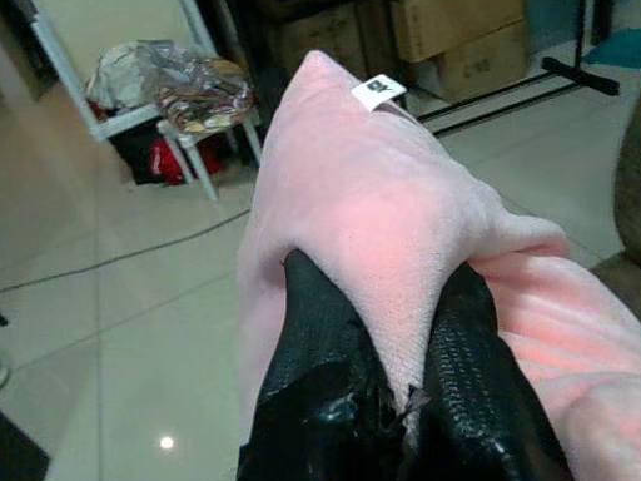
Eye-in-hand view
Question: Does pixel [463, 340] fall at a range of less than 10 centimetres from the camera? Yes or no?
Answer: Yes

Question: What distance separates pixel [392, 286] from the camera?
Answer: Around 6.6 centimetres

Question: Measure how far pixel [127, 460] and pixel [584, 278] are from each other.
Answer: Around 110.2 centimetres

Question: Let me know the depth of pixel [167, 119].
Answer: Around 158.7 centimetres

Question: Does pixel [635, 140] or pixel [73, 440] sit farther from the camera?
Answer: Pixel [73, 440]

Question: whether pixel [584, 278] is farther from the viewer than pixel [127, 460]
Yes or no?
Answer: No

